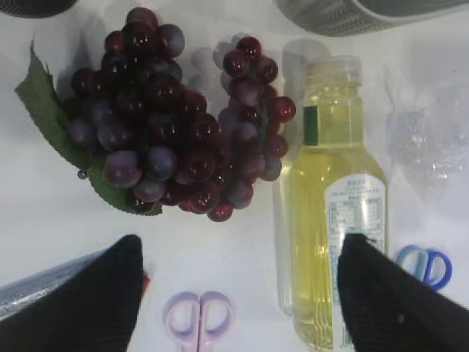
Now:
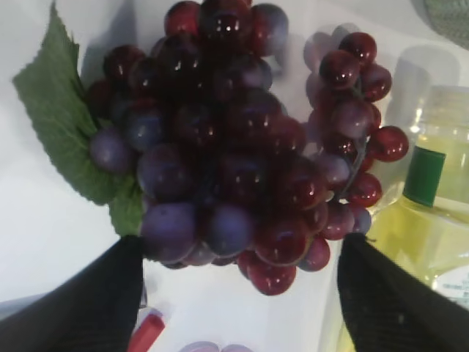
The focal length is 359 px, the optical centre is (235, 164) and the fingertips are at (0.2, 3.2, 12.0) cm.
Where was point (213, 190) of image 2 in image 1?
[148, 142]
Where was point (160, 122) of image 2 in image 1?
[109, 106]
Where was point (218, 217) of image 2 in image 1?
[151, 153]
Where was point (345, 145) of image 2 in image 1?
[250, 113]
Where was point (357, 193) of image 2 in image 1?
[269, 148]
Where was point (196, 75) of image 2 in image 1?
[127, 74]
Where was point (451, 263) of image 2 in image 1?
[334, 178]
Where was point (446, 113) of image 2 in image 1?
[315, 78]
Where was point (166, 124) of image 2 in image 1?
[112, 106]
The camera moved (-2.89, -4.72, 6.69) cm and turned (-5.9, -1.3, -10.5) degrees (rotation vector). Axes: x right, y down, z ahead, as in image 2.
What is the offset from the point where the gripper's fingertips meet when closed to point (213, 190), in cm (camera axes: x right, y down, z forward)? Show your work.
Match in image 1: (148, 142)
Lens distortion: small
Corrected for the turn = (148, 142) rotated by (5.9, 1.3, 10.5) degrees = (164, 90)
Shift in y = 90 - 190 = -100 px
Pixels from centre = 90 - 164 = -74 px
Depth = (focal length · move down - pixels from centre · move ahead) / shift = (359 · (-4.72) - (-74) · 6.69) / (-100) = (-1694.48 - (-495.06)) / (-100) = -1199.42 / (-100) = 12.0 cm
Right of the camera = (x - centre x) · depth / focal length = (213 - 235) · 12.0 / 359 = -0.7 cm
Down from the camera = (y - centre y) · depth / focal length = (190 - 164) · 12.0 / 359 = 0.9 cm
Offset = (right, down, depth) - fingertips = (-0.7, 0.9, 12.0) - (0.2, 3.2, 12.0) = (-0.9, -2.3, 0.0) cm
If I closed now, would that point be between the fingertips? no
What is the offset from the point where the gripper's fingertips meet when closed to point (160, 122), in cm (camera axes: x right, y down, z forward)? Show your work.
Match in image 1: (109, 106)
Lens distortion: small
Corrected for the turn = (109, 106) rotated by (5.9, 1.3, 10.5) degrees = (131, 46)
Shift in y = 46 - 122 = -76 px
Pixels from centre = 46 - 164 = -118 px
Depth = (focal length · move down - pixels from centre · move ahead) / shift = (359 · (-4.72) - (-118) · 6.69) / (-76) = (-1694.48 - (-789.42)) / (-76) = -905.06 / (-76) = 11.9 cm
Right of the camera = (x - centre x) · depth / focal length = (160 - 235) · 11.9 / 359 = -2.5 cm
Down from the camera = (y - centre y) · depth / focal length = (122 - 164) · 11.9 / 359 = -1.4 cm
Offset = (right, down, depth) - fingertips = (-2.5, -1.4, 11.9) - (0.2, 3.2, 12.0) = (-2.7, -4.6, -0.1) cm
If I closed now, would that point be between the fingertips? no
